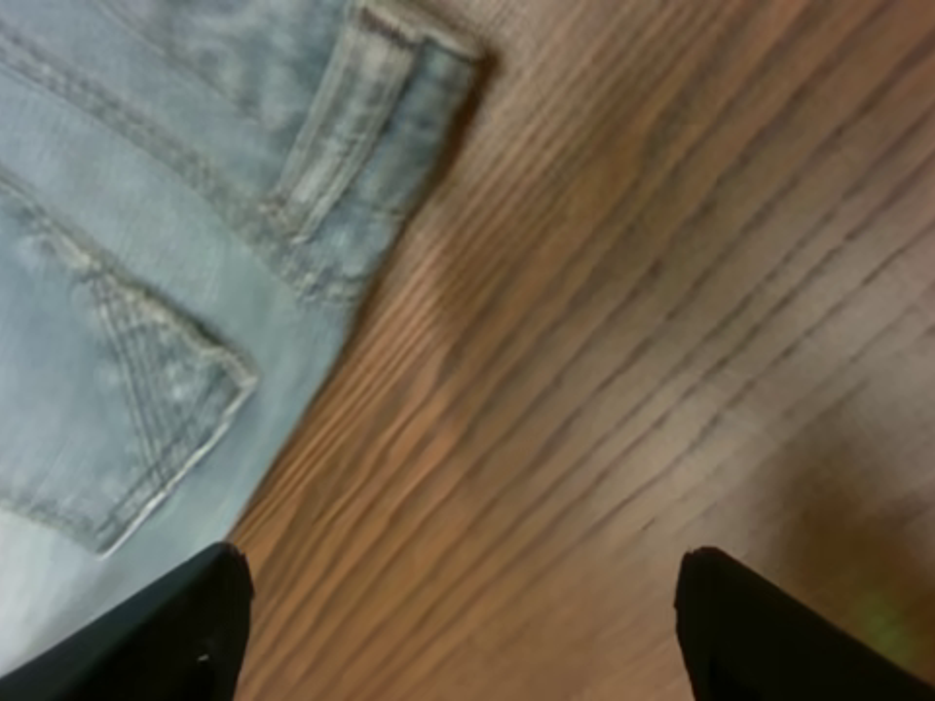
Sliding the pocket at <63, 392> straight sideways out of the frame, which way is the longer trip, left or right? Right.
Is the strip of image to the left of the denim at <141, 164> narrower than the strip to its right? Yes.
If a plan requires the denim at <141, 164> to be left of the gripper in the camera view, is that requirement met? Yes.
